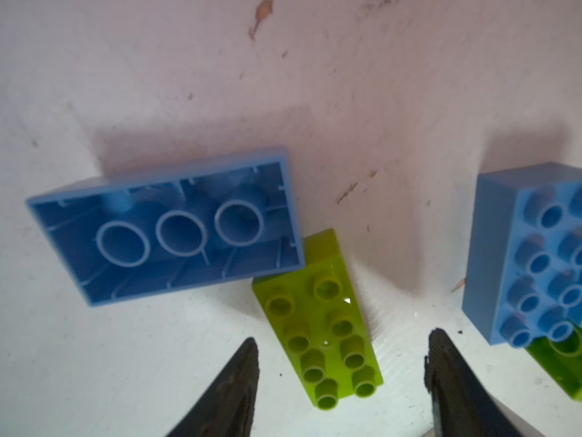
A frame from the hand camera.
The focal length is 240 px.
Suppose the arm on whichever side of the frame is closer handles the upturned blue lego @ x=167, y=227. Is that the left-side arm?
yes

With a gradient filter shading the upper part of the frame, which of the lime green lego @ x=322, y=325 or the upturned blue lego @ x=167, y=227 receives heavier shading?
the upturned blue lego

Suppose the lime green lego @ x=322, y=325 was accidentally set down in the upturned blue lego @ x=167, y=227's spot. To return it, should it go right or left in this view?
right

